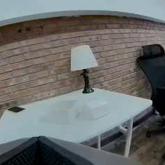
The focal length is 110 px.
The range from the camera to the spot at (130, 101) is 597 millimeters.
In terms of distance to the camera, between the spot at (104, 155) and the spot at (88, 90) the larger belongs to the spot at (88, 90).
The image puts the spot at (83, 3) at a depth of 859 millimeters.
